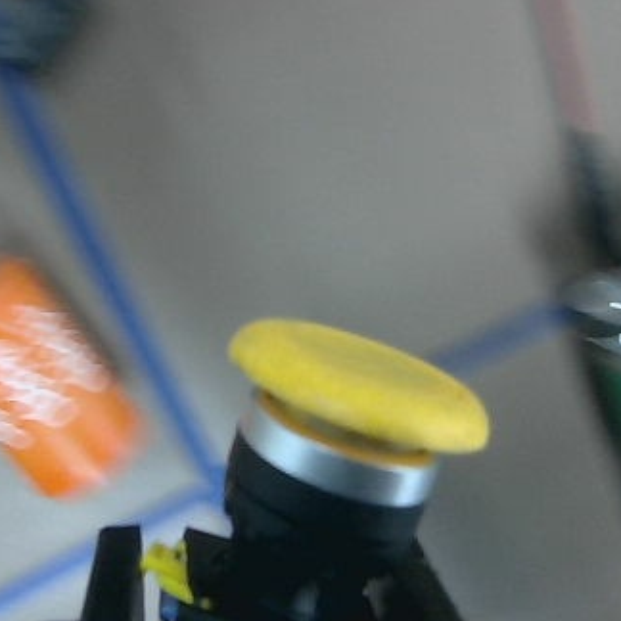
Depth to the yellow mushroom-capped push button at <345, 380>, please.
12 centimeters.

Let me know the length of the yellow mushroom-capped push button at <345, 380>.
4 centimeters.

